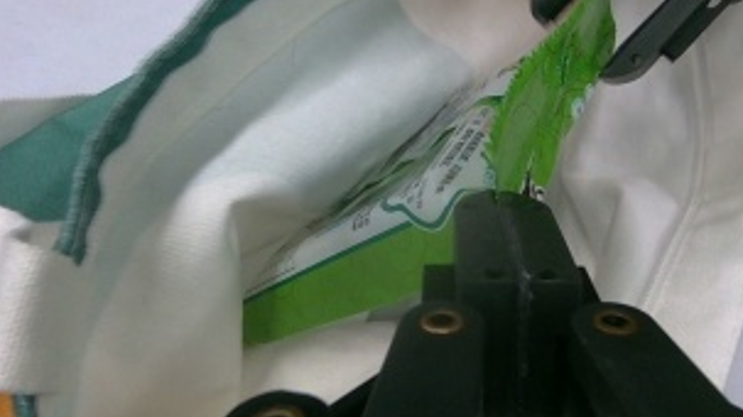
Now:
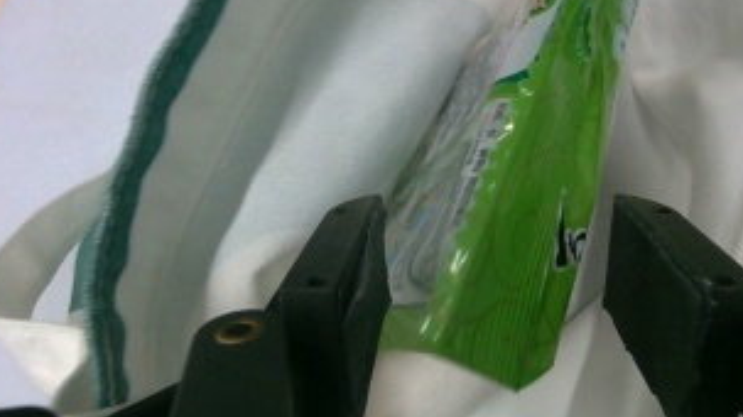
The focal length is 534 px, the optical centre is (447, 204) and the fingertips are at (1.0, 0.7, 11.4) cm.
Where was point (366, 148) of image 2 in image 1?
[356, 134]
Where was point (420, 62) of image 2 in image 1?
[415, 88]
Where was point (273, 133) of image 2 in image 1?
[278, 97]
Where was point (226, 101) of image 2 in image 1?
[257, 49]
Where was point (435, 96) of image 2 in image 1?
[418, 120]
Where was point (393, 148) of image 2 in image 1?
[377, 146]
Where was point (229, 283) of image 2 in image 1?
[205, 202]
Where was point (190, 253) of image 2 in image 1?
[169, 165]
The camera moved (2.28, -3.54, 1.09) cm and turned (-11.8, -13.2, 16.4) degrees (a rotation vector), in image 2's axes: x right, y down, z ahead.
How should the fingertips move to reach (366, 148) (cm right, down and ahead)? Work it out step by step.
In image 1: (356, 134)
Lens distortion: small
Corrected for the turn = (356, 134) rotated by (11.8, 13.2, -16.4) degrees = (445, 33)
Parallax in y = 33 − 148 = -115 px
Pixels from centre = 33 − 204 = -171 px
Depth = (focal length × move down − pixels from centre × move ahead) / parallax = (534 × (-3.54) − (-171) × 1.09) / (-115) = (-1890.36 − (-186.39)) / (-115) = -1703.97 / (-115) = 14.8 cm
Right of the camera = (x − centre x) × depth / focal length = (366 − 447) × 14.8 / 534 = -2.2 cm
Down from the camera = (y − centre y) × depth / focal length = (148 − 204) × 14.8 / 534 = -1.6 cm
Offset = (right, down, depth) − fingertips = (-2.2, -1.6, 14.8) − (1.0, 0.7, 11.4) = (-3.2, -2.3, 3.4) cm
Would the fingertips close on that exact spot? no
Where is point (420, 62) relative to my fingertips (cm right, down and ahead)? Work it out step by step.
In image 1: (415, 88)
Lens distortion: small
Corrected for the turn = (415, 88) rotated by (11.8, 13.2, -16.4) degrees = (489, -37)
Parallax in y = -37 − 62 = -99 px
Pixels from centre = -37 − 204 = -241 px
Depth = (focal length × move down − pixels from centre × move ahead) / parallax = (534 × (-3.54) − (-241) × 1.09) / (-99) = (-1890.36 − (-262.69)) / (-99) = -1627.67 / (-99) = 16.4 cm
Right of the camera = (x − centre x) × depth / focal length = (420 − 447) × 16.4 / 534 = -0.8 cm
Down from the camera = (y − centre y) × depth / focal length = (62 − 204) × 16.4 / 534 = -4.4 cm
Offset = (right, down, depth) − fingertips = (-0.8, -4.4, 16.4) − (1.0, 0.7, 11.4) = (-1.8, -5.1, 5.0) cm
Would the fingertips close on that exact spot? no
